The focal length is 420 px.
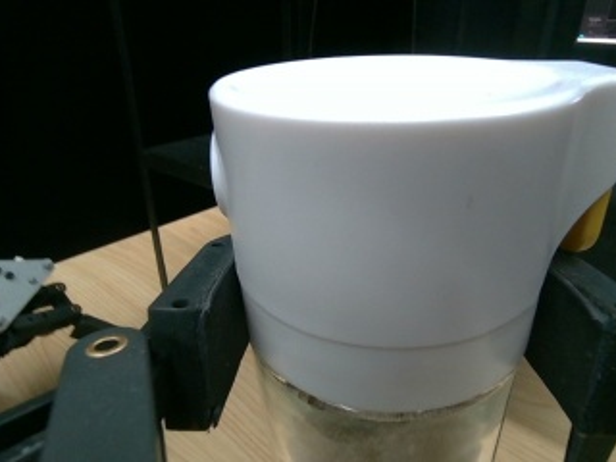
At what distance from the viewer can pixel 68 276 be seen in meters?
0.398

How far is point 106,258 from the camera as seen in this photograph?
423mm

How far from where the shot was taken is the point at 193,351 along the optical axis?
70mm

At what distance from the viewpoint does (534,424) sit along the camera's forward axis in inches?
9.59

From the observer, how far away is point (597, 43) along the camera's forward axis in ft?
4.671

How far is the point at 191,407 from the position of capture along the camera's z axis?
0.074 meters

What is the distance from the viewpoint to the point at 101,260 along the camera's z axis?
420 millimetres

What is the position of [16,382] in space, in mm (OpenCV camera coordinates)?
(-201, 105, 306)

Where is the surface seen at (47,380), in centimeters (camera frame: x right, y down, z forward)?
(-18.2, 10.5, 30.8)

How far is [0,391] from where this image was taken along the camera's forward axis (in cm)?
30.0

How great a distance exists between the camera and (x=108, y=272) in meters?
0.401

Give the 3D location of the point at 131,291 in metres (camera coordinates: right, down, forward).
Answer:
(-0.150, 0.052, 0.373)
